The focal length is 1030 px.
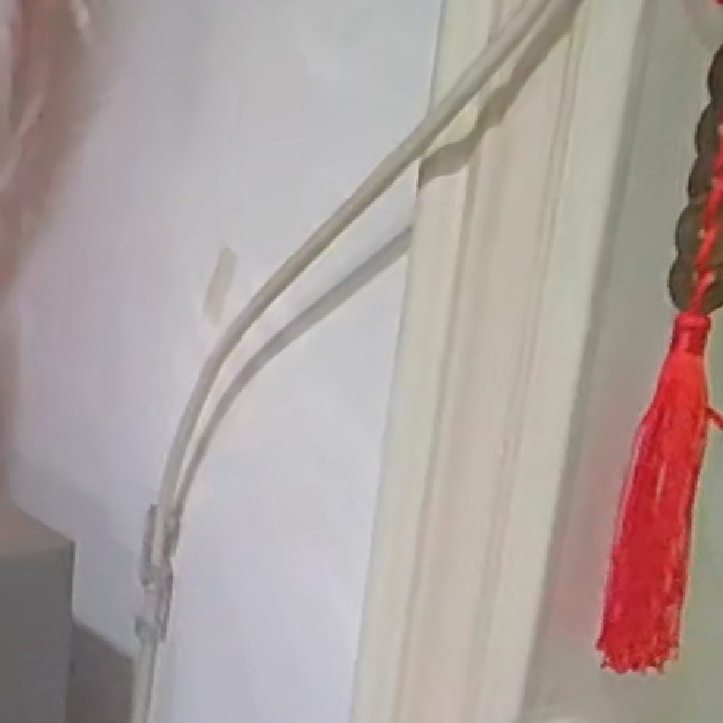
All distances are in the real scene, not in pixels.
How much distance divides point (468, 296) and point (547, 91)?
63mm

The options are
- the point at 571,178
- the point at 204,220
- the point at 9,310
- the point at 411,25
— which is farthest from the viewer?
the point at 9,310

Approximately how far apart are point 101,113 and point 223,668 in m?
0.29

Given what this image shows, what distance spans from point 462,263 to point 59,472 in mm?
320

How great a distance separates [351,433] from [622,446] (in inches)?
3.94

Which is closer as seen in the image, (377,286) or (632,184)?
(632,184)

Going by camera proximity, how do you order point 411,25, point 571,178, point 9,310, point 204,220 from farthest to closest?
point 9,310
point 204,220
point 411,25
point 571,178

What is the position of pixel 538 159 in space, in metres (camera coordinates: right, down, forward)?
(0.050, -0.058, 0.321)

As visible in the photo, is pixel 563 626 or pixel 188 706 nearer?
pixel 563 626

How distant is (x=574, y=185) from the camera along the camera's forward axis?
317 mm

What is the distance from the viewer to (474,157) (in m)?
0.33

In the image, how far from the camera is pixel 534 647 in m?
0.33

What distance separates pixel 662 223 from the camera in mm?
332

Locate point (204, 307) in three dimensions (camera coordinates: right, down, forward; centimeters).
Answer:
(-7.0, -2.4, 45.7)

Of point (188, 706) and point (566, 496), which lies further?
point (188, 706)

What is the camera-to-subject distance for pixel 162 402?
18.83 inches

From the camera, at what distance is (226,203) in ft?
1.46

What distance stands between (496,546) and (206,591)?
177 mm

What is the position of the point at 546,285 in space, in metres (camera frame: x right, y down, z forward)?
(0.053, -0.021, 0.322)

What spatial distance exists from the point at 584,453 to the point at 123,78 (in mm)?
310

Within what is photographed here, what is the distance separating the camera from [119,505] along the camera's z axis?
51.5 centimetres

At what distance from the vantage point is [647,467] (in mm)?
329

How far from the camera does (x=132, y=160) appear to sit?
50.7 cm
